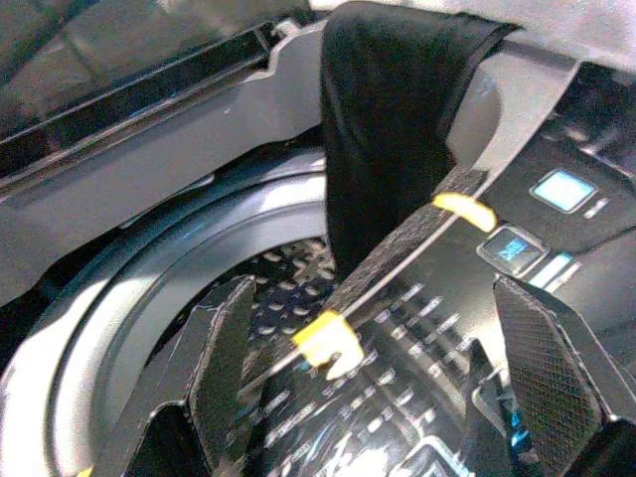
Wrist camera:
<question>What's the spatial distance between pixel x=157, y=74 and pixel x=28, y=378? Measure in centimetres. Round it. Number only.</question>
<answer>26</answer>
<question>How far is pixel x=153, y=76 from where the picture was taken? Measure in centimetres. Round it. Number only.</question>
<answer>33</answer>
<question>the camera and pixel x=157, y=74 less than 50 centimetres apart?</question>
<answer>yep</answer>
